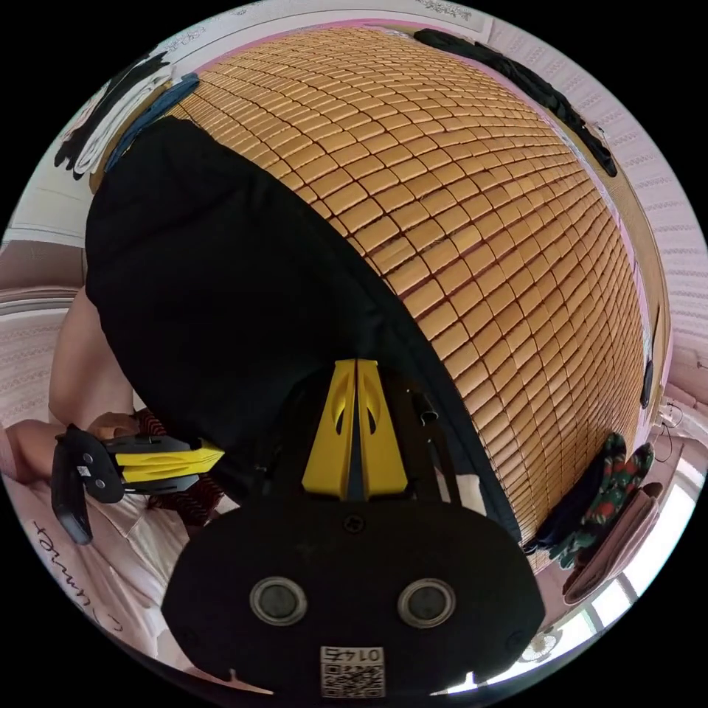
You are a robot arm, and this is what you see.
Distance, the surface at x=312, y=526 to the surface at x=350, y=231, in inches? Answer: Looks like 8.0 in.
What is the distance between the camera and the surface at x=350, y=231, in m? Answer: 0.166 m, roughly.
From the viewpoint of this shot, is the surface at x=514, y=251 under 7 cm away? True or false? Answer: false
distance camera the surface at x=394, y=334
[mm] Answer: I'd estimate 170 mm.
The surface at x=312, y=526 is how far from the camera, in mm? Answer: That's 43 mm.
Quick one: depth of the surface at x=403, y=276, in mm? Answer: Estimated at 175 mm.
